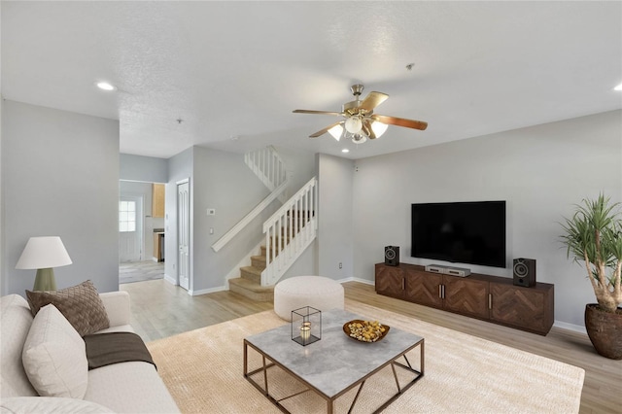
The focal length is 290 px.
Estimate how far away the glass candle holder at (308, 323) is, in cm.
233.0
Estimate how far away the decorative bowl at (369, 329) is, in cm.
221.7
